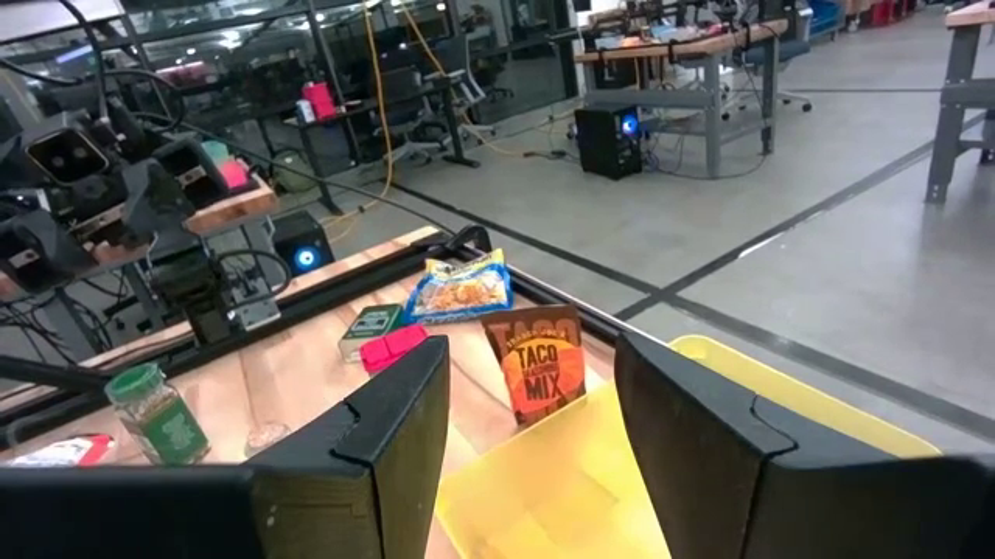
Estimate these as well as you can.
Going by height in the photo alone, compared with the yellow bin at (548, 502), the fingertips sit higher.
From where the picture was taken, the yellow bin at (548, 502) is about 15.1 inches away.
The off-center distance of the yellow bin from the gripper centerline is 1.2 inches right.
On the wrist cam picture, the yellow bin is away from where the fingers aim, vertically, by 9.5 inches down.
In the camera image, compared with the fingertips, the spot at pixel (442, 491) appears lower.
